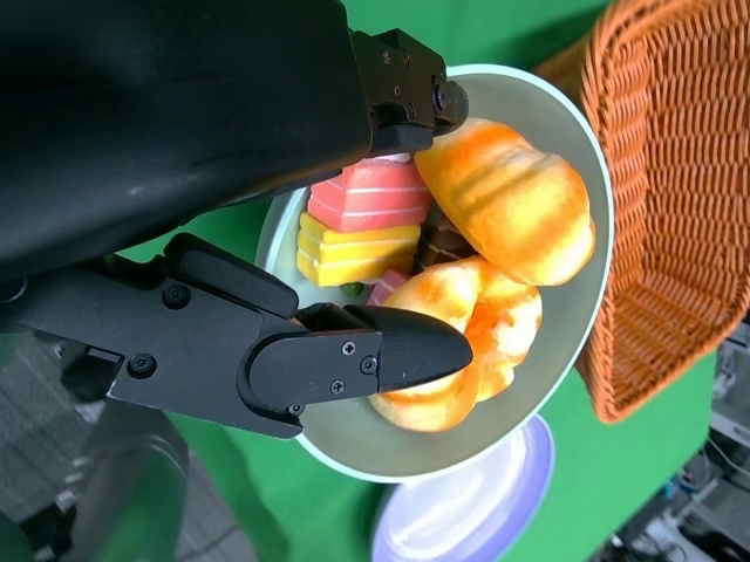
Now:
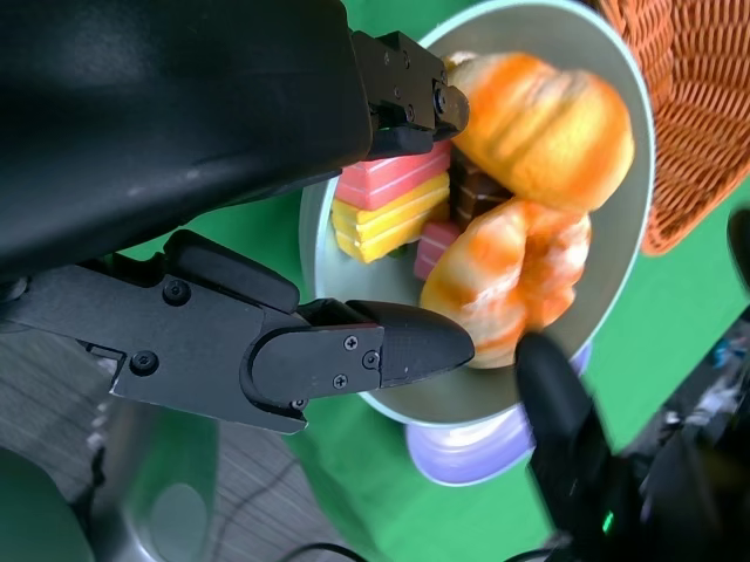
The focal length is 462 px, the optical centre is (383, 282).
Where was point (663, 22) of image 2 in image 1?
[639, 224]
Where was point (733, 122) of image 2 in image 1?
[686, 313]
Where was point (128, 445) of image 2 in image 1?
[100, 511]
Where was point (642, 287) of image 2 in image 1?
[598, 431]
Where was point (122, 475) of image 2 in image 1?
[90, 544]
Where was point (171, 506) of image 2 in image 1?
out of view
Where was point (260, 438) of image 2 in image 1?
[206, 497]
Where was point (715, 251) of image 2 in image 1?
[666, 405]
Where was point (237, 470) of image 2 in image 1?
hidden
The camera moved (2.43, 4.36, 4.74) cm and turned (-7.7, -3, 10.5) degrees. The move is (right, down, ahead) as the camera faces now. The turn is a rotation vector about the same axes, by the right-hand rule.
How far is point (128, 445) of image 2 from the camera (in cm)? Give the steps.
Match in image 1: (100, 511)
Lens distortion: small
Without the rotation = (100, 511) rotated by (7.7, 3, -10.5) degrees = (184, 474)
Shift in x = 184 − 128 = 56 px
Pixels from centre = 184 − 383 = -199 px
Depth = (focal length × move right − pixels from centre × move ahead) / shift = (462 × 2.43 − (-199) × 4.74) / 56 = (1122.66 − (-943.26)) / 56 = 2065.92 / 56 = 36.9 cm
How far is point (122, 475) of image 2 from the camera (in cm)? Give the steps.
Match in image 1: (90, 544)
Lens distortion: small
Without the rotation = (90, 544) rotated by (7.7, 3, -10.5) degrees = (183, 503)
Shift in x = 183 − 122 = 61 px
Pixels from centre = 183 − 383 = -200 px
Depth = (focal length × move right − pixels from centre × move ahead) / shift = (462 × 2.43 − (-200) × 4.74) / 61 = (1122.66 − (-948)) / 61 = 2070.66 / 61 = 33.9 cm
